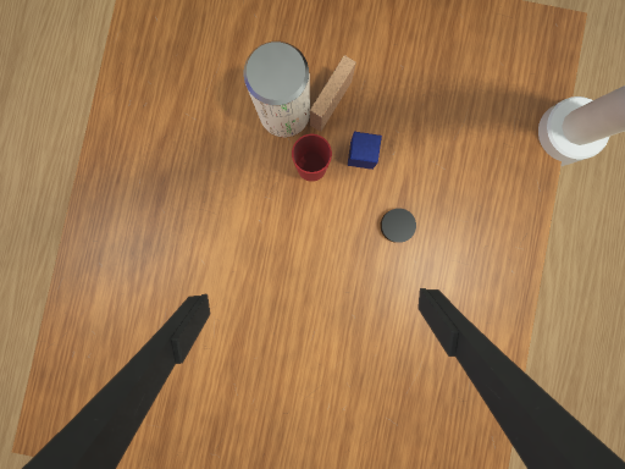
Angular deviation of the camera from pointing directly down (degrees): 2°
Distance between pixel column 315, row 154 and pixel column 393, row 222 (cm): 15.0 cm
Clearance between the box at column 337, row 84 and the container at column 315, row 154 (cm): 2.8 cm
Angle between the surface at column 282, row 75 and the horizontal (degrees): 0°
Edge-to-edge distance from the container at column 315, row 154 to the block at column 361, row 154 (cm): 2.7 cm
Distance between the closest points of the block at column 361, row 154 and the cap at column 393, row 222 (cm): 6.5 cm
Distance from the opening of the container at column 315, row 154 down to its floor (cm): 6.2 cm
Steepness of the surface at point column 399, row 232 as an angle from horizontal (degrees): 0°
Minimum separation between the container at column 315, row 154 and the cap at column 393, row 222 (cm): 10.4 cm
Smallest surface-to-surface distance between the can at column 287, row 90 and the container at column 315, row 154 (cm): 2.6 cm
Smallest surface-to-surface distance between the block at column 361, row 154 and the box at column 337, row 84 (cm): 4.4 cm
